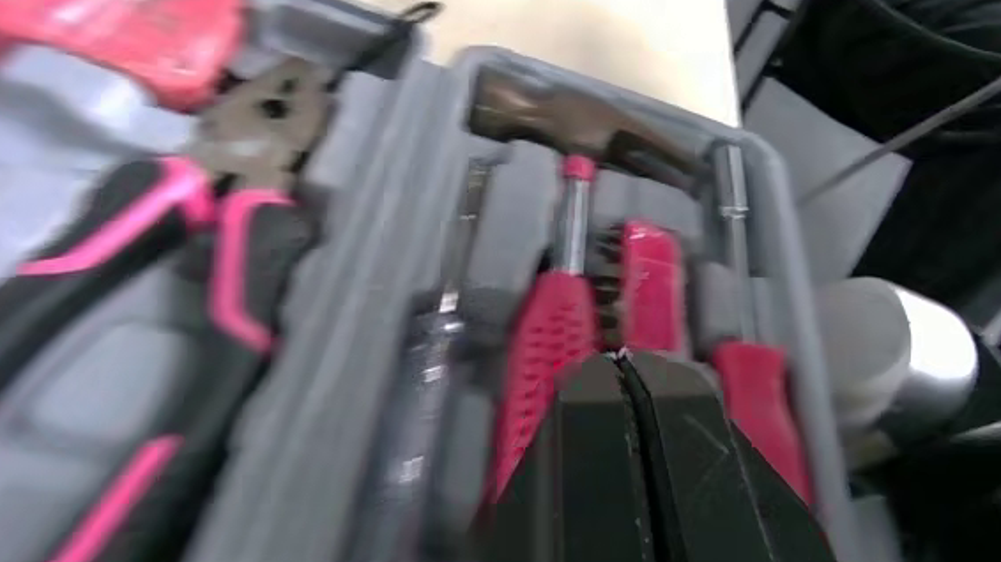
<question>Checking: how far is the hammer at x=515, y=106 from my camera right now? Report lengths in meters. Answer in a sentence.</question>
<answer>The hammer at x=515, y=106 appears at a camera distance of 0.223 meters.</answer>
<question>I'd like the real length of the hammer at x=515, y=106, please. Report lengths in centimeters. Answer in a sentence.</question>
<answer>Lengthwise, the hammer at x=515, y=106 comes in at around 7.4 centimeters.</answer>
